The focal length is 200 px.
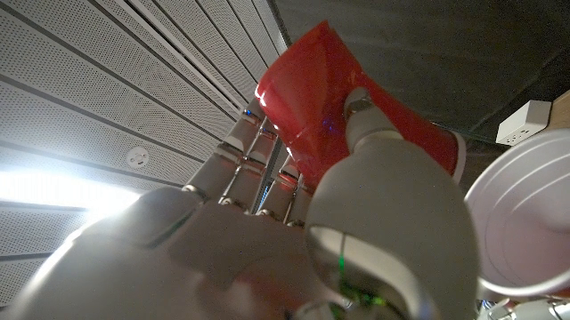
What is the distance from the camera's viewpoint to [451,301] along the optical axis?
46 millimetres

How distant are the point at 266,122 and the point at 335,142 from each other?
1.76 inches

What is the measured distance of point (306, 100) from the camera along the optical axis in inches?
4.07

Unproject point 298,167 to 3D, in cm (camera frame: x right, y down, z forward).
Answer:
(0.6, 0.0, 12.6)

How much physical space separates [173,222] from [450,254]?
0.262 feet

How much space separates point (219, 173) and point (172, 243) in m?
0.041

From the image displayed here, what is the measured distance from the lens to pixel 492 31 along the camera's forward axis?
516 mm

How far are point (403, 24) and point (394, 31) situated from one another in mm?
32

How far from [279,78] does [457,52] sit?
767mm

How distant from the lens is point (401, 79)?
78.0cm

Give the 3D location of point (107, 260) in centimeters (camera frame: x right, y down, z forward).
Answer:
(-4.7, 2.2, 5.1)

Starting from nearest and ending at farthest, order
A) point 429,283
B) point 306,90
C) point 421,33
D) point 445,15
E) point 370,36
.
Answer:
point 429,283 → point 306,90 → point 445,15 → point 421,33 → point 370,36

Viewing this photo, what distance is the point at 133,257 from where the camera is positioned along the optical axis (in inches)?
2.11

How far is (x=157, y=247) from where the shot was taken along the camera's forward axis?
0.057 m

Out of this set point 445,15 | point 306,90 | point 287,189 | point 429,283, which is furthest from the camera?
point 445,15

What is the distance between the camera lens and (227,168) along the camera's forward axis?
0.331 feet

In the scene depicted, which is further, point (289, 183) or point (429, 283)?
point (289, 183)

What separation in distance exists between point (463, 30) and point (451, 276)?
0.752m

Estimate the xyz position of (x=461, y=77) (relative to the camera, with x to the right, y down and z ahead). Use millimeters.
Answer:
(589, -281, 674)

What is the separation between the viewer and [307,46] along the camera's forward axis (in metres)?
0.101

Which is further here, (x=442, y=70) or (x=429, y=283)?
(x=442, y=70)

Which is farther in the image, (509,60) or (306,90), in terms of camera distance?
(509,60)

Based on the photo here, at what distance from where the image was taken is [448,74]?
680 millimetres
